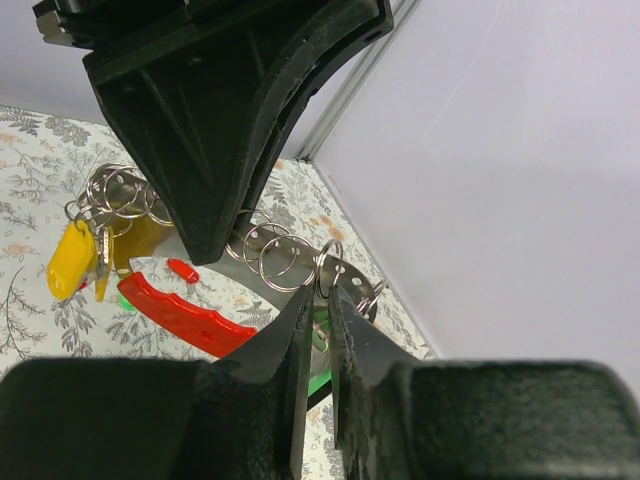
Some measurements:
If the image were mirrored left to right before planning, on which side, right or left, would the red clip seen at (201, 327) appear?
Right
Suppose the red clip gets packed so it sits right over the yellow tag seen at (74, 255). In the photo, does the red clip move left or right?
Left
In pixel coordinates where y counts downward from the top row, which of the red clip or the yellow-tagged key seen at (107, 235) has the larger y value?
The red clip
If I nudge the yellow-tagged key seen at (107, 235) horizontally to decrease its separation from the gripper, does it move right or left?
Right
